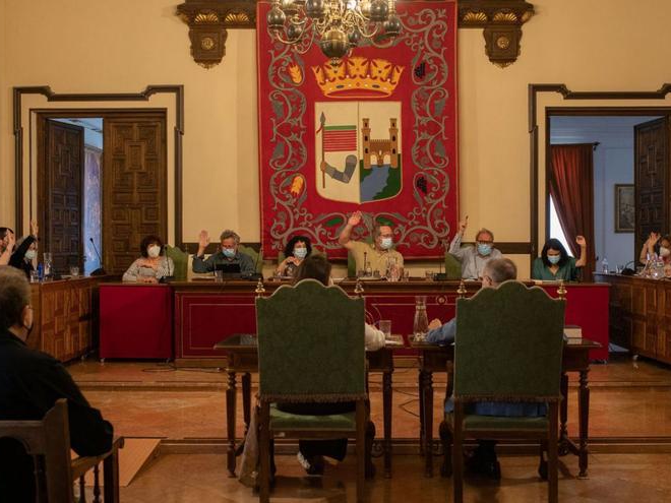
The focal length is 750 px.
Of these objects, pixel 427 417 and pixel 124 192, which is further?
pixel 124 192

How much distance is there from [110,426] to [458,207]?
21.9 feet

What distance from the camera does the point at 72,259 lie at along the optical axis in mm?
9875

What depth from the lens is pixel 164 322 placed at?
759cm

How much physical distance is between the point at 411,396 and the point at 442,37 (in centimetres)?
449

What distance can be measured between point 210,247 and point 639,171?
18.3 feet

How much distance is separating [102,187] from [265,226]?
2083 mm

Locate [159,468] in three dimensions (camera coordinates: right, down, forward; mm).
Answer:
(-1014, 1254, 4352)

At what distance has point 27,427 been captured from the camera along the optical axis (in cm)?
196

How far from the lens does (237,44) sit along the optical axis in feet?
28.7

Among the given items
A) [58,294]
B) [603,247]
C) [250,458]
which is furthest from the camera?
[603,247]

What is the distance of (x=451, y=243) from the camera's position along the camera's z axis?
8.43 m

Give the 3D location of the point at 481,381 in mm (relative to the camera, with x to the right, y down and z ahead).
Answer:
(690, 616, 3498)

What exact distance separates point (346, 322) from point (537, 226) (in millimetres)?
5649

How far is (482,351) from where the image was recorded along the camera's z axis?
3486mm

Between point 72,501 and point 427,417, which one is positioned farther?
point 427,417

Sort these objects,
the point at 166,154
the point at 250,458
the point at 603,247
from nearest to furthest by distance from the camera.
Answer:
1. the point at 250,458
2. the point at 166,154
3. the point at 603,247

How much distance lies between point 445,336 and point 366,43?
5.53 metres

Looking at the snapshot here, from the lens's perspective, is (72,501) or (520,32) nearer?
(72,501)

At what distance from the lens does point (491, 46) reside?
8.60 metres

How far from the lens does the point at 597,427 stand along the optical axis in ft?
16.5

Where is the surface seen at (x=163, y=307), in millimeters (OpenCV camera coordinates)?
(-1724, 561, 7575)

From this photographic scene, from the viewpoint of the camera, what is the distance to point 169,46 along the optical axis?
28.8ft
